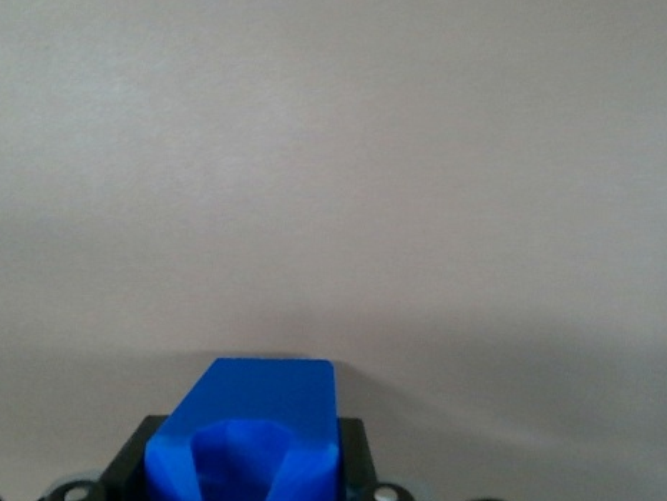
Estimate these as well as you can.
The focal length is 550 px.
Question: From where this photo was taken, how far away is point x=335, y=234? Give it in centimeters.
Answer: 21.5

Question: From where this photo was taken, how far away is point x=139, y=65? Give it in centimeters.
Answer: 21.3

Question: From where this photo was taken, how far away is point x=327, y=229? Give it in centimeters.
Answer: 21.5

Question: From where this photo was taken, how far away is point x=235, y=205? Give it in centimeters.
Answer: 21.5

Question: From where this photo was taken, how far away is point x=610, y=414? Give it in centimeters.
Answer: 21.8

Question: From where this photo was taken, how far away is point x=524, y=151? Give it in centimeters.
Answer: 21.3

